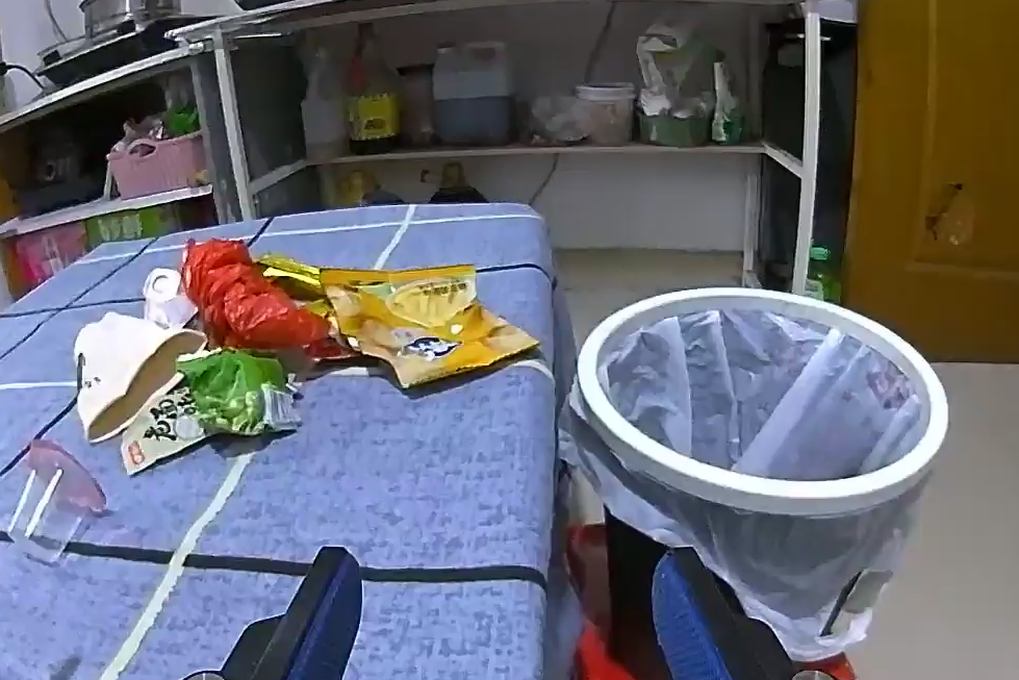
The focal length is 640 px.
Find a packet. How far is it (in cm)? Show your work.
Pixel: (422, 321)
Edge pixels: (337, 329), (512, 324)
Size in the image = sqrt((512 - 337)**2 + (329 - 324)**2) = 175 px
True size ~ 10.4 cm
Depth = focal length * true size / size in the image = 640 * 10.4 / 175 = 38.0 cm
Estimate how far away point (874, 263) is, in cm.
105.2
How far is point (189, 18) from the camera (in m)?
1.002
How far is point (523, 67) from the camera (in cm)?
126.6
